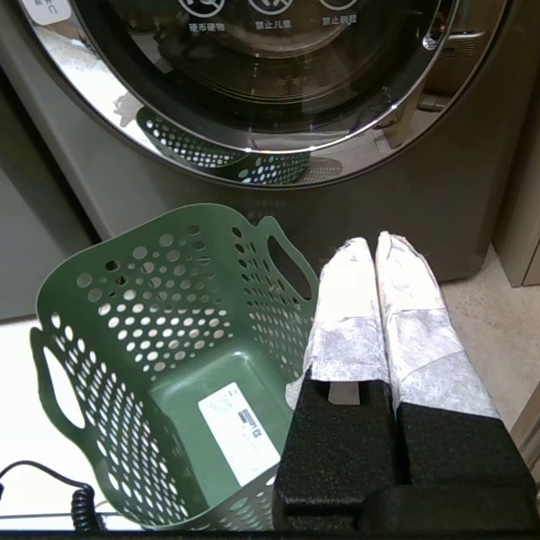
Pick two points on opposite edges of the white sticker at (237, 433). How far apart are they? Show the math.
Real size ≈ 6.7 cm
Edge pixels: (218, 445), (258, 421)
Size in the image = sqrt((258 - 218)^2 + (445 - 421)^2) = 47 px
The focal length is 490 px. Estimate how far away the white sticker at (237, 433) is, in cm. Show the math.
Distance = focal length * real size / size in the image = 490 * 6.7 / 47 = 69.9 cm
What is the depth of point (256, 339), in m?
0.809
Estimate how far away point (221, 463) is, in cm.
71.6
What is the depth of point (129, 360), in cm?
72.3
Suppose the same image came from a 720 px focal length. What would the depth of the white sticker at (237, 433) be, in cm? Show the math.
Distance = focal length * real size / size in the image = 720 * 6.7 / 47 = 102.6 cm
